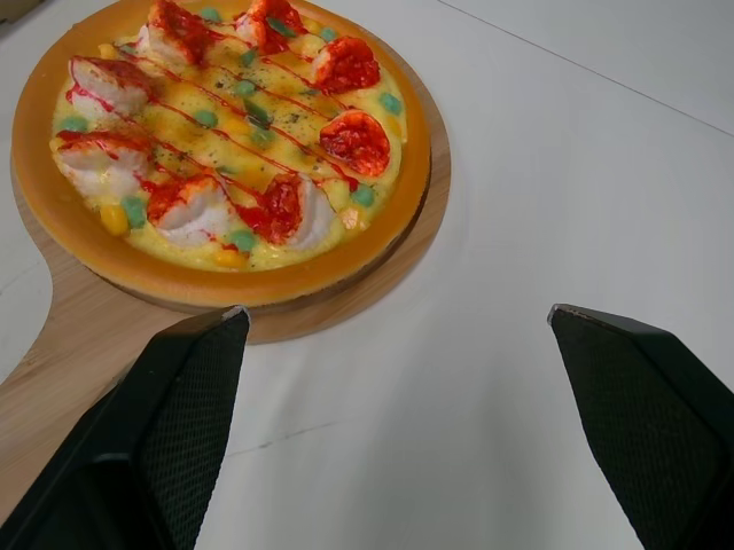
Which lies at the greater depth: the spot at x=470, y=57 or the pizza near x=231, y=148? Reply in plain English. In terms of distance to the camera, between the spot at x=470, y=57 and the pizza near x=231, y=148 the larger belongs to the spot at x=470, y=57.
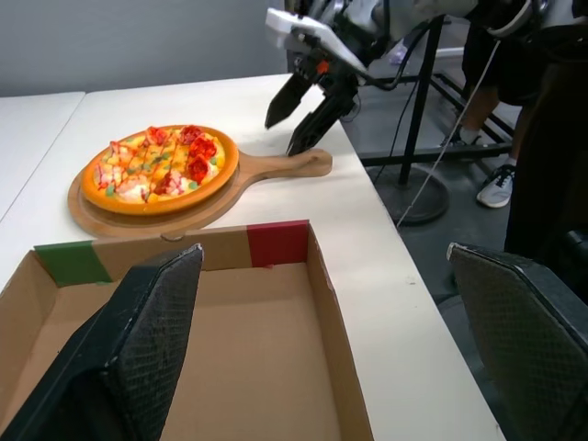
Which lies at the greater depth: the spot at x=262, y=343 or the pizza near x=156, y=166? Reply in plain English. In terms of distance to the camera, between the spot at x=262, y=343 and the pizza near x=156, y=166 the larger belongs to the pizza near x=156, y=166.
